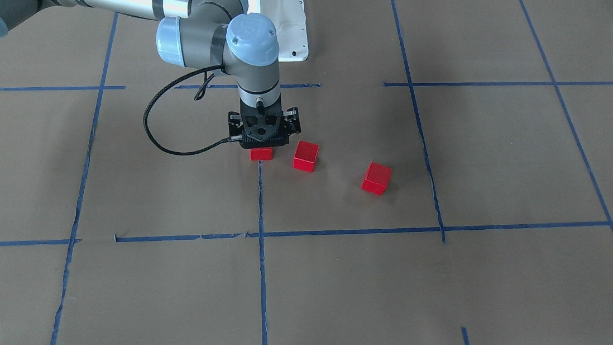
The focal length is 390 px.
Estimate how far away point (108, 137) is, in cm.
91.7
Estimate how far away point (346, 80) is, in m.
1.014
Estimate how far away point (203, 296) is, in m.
0.779
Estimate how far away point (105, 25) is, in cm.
106.4
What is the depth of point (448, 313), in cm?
78.2
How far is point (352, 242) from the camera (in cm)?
83.8
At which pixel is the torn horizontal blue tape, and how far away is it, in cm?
(158, 238), 82.1 cm
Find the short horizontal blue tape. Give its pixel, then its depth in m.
(37, 241), 0.809 m
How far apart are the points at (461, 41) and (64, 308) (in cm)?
117.6
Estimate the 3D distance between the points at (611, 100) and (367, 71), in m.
0.654
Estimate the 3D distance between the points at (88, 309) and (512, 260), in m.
0.886
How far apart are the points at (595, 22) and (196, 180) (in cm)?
124.9
